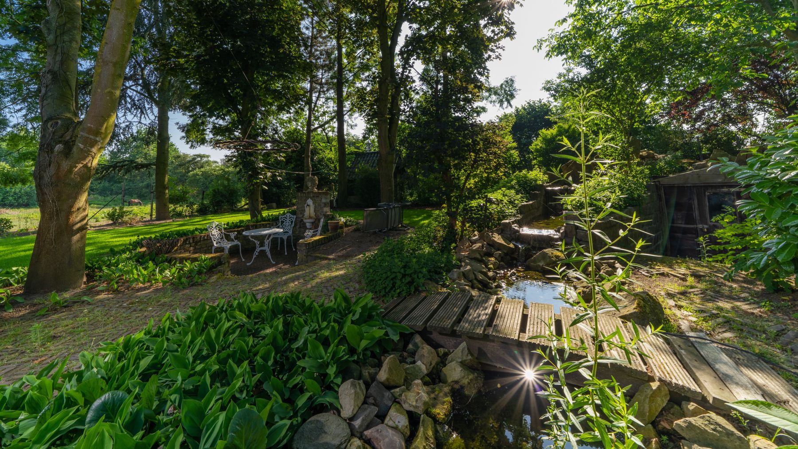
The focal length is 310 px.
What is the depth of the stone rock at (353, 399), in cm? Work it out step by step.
Edges: (349, 379), (349, 418)
Actual size ~ 30.5 cm
Apparent size = 418 - 379 = 39 px
Depth = focal length * actual size / apparent size = 310 * 30.5 / 39 = 242.4 cm
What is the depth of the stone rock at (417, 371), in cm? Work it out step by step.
Edges: (405, 375), (425, 367)
Actual size ~ 20.7 cm
Apparent size = sqrt((425 - 405)**2 + (375 - 367)**2) = 22 px
Depth = focal length * actual size / apparent size = 310 * 20.7 / 22 = 291.7 cm
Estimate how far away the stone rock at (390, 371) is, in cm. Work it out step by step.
Edges: (391, 355), (391, 387)
Actual size ~ 28.6 cm
Apparent size = 387 - 355 = 32 px
Depth = focal length * actual size / apparent size = 310 * 28.6 / 32 = 277.1 cm
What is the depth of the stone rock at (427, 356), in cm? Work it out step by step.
Edges: (418, 348), (435, 365)
Actual size ~ 24.0 cm
Apparent size = sqrt((435 - 418)**2 + (365 - 348)**2) = 24 px
Depth = focal length * actual size / apparent size = 310 * 24.0 / 24 = 310.0 cm
